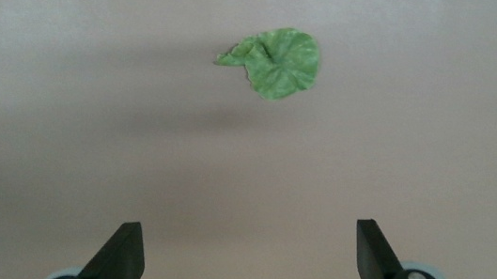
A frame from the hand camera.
- Give me the side offset to the lettuce near (277, 63), measured from the fingertips. [centimeters] No need to be exact.
- Best guess: 2 centimeters right.
- In this picture, how far from the camera is the lettuce near (277, 63) in centimeters? No need to be exact.
- About 55 centimeters.
- From the camera's perspective on the wrist, up or down to point at the lettuce near (277, 63)?
- Needs to go up.
